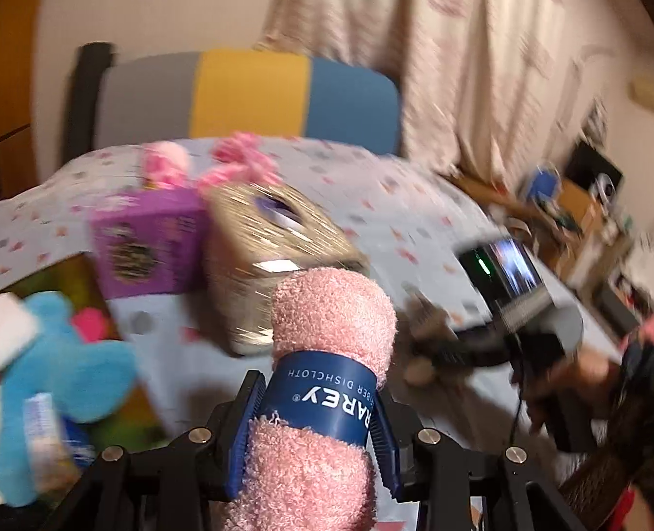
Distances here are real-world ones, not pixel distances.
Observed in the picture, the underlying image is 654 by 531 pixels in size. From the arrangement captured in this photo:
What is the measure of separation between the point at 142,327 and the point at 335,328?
24.3 centimetres

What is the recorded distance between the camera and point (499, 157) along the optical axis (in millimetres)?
1229

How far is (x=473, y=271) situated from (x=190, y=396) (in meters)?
0.253

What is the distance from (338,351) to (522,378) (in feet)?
0.595

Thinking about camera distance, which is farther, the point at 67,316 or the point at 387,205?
the point at 387,205

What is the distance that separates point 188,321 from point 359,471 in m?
0.256

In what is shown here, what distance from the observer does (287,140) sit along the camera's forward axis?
878 mm

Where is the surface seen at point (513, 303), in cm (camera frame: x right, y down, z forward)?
(14.1, 2.5, 19.2)

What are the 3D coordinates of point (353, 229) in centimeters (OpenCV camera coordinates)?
(4.7, -6.5, 53.0)

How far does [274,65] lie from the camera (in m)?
0.868

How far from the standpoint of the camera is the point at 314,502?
0.062m

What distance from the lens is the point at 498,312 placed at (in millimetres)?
202

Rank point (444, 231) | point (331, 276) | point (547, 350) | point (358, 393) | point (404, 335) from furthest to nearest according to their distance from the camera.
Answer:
point (444, 231) → point (404, 335) → point (547, 350) → point (331, 276) → point (358, 393)

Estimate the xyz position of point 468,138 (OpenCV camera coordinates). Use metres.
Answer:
(0.653, -0.605, 1.190)

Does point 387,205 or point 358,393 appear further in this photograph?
point 387,205

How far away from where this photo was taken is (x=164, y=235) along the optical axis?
267 mm

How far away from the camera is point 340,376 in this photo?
0.095m

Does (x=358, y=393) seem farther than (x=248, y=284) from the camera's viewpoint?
No

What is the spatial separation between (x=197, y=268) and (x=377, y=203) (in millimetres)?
431

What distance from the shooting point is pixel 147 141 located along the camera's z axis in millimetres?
832

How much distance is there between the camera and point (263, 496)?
0.062 metres

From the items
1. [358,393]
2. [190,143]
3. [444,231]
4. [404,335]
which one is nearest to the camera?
[358,393]

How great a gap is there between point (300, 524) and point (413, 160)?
1.234 metres
